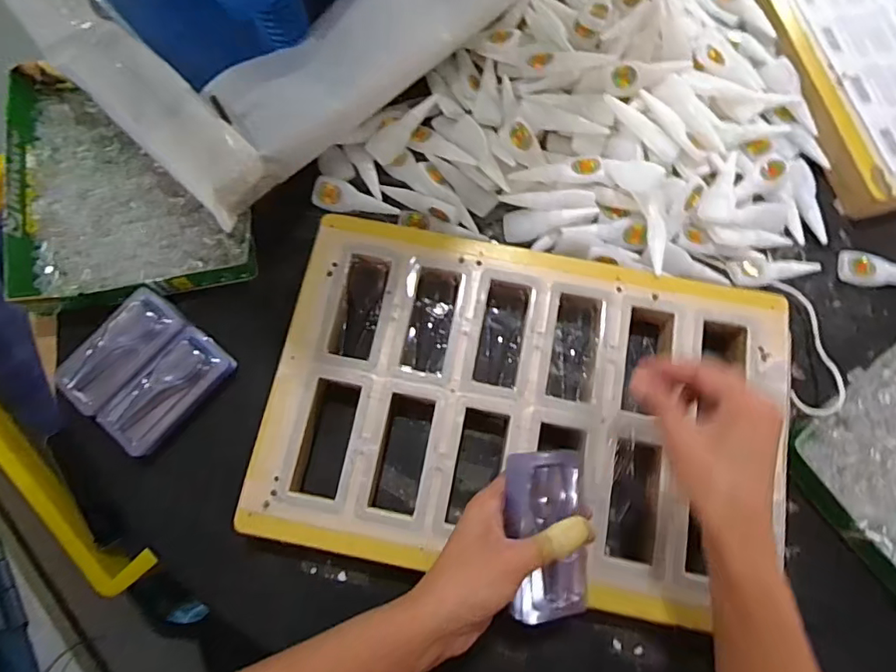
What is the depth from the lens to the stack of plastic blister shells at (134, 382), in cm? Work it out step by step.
Edge pixels: (84, 415), (184, 316)
Real size across the view ≈ 12.2 cm
Size in the image = √((184 − 84)² + (415 − 316)²) = 141 px
Focal length ≈ 540 px
Depth = focal length × real size ÷ size in the image = 540 × 12.2 ÷ 141 = 46.7 cm
